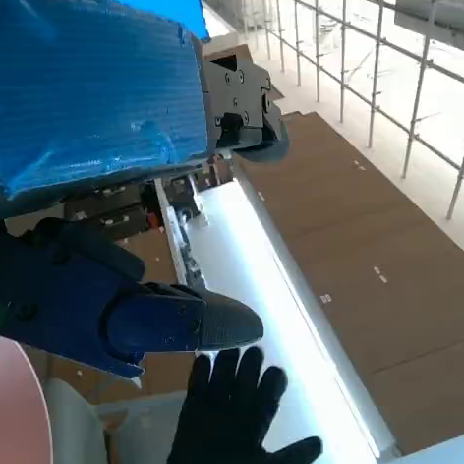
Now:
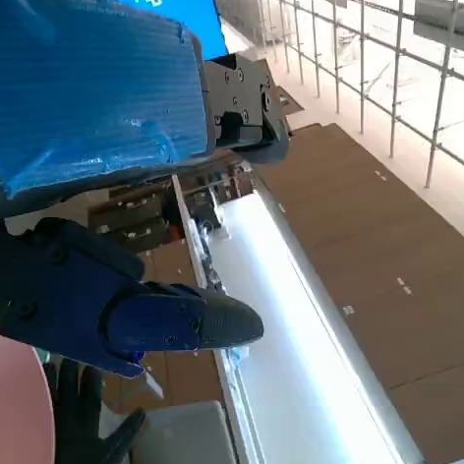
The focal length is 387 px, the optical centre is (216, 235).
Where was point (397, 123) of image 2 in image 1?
[376, 113]
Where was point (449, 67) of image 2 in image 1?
[428, 58]
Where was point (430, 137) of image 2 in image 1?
[407, 127]
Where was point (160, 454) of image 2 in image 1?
[138, 444]
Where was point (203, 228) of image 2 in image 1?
[182, 216]
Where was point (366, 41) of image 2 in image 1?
[347, 30]
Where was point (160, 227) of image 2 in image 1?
[138, 214]
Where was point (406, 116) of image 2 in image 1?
[384, 106]
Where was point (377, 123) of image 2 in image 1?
[356, 112]
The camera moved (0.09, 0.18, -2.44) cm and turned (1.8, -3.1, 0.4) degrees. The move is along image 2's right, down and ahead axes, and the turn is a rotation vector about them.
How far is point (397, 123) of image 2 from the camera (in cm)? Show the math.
Match in image 1: (376, 113)
Lens distortion: small
Without the rotation = (376, 113) rotated by (-1.8, 3.1, -0.4) degrees = (399, 122)
Parallax in x = 399 - 397 = 2 px, too small to triangulate
Depth by eye ≈ 344.1 cm
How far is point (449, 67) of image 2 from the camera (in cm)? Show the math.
Match in image 1: (428, 58)
Lens distortion: small
Without the rotation = (428, 58) rotated by (-1.8, 3.1, -0.4) degrees = (452, 66)
Parallax in x = 452 - 449 = 3 px, too small to triangulate
Depth by eye ≈ 270.4 cm
